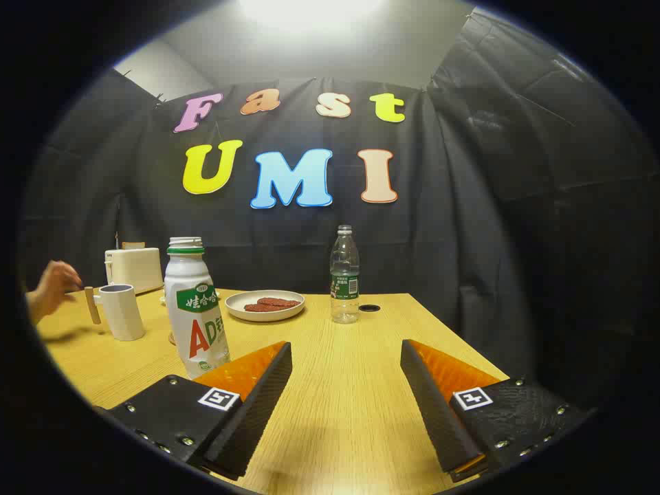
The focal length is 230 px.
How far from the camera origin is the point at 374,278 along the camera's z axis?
865 millimetres

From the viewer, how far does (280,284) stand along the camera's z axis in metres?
0.87

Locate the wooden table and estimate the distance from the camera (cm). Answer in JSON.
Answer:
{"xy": [345, 385], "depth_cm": 21.9}

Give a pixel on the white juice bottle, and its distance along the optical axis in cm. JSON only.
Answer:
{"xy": [195, 309], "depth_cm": 17.1}

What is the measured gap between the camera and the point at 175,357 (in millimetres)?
239

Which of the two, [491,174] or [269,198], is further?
[269,198]

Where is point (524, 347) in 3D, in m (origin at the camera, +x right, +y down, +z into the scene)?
(0.675, 0.399, 0.485)

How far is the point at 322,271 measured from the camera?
86.9 centimetres

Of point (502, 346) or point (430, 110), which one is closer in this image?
point (502, 346)

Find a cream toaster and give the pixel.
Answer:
[134,268]

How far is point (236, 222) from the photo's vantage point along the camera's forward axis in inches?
34.40

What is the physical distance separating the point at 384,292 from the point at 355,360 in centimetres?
61.1

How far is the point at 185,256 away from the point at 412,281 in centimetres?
82.6

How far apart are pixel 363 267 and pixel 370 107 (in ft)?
2.97

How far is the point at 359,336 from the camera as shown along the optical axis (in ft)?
1.22

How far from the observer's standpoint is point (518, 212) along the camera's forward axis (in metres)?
0.54

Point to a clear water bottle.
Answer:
(344, 275)

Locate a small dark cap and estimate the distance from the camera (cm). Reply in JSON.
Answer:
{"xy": [370, 308], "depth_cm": 54.1}

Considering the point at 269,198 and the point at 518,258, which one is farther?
the point at 269,198

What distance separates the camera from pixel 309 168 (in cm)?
88.7

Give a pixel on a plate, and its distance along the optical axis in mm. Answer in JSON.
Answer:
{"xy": [265, 306], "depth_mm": 514}

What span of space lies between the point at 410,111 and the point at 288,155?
673 millimetres

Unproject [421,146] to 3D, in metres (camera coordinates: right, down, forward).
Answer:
(0.402, -0.539, 0.872)
